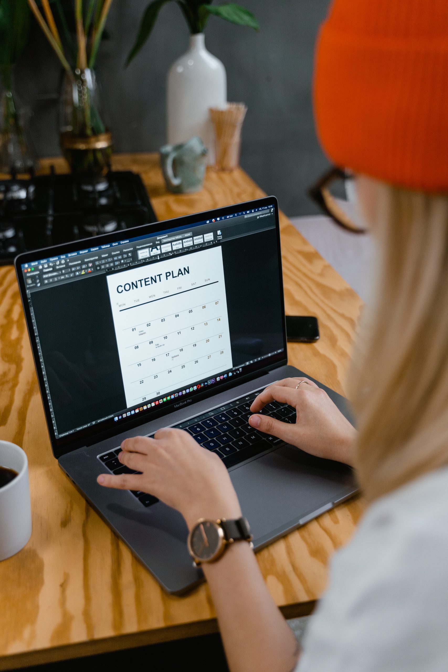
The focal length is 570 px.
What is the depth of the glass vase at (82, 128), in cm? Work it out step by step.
Opposite edges: (82, 69), (88, 175)
True span ≈ 28.8 cm
Span in pixels = √((88 - 82)² + (175 - 69)²) = 106 px
Distance from the camera = focal length × true span / span in pixels = 570 × 28.8 / 106 = 154.9 cm
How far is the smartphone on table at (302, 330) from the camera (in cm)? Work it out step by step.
Opposite edges: (286, 329), (318, 329)
True span ≈ 5.9 cm
Span in pixels = 318 - 286 = 32 px
Distance from the camera = focal length × true span / span in pixels = 570 × 5.9 / 32 = 105.1 cm
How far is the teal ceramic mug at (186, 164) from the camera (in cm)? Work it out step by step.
Opposite edges: (194, 136), (194, 192)
True span ≈ 15.6 cm
Span in pixels = 192 - 136 = 56 px
Distance from the camera = focal length × true span / span in pixels = 570 × 15.6 / 56 = 158.8 cm
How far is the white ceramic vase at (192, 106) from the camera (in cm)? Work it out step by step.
Opposite edges: (207, 50), (207, 163)
True span ≈ 33.9 cm
Span in pixels = 163 - 50 = 113 px
Distance from the camera = focal length × true span / span in pixels = 570 × 33.9 / 113 = 171.0 cm
